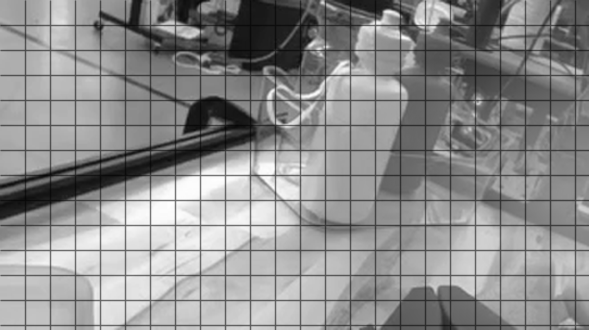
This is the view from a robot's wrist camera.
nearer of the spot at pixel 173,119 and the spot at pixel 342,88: spot at pixel 342,88
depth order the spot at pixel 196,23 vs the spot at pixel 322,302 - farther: spot at pixel 196,23
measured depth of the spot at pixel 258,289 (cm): 40.8
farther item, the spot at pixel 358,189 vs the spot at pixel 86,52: spot at pixel 86,52
